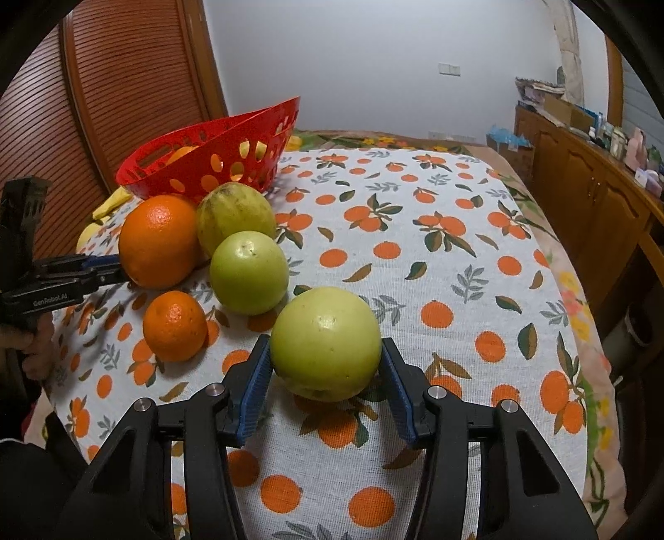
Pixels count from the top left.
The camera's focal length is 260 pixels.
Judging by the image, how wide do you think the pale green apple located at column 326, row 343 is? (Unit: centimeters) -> roughly 5cm
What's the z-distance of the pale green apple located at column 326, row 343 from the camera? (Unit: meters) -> roughly 0.10m
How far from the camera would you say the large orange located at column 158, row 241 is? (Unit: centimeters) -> roughly 15cm
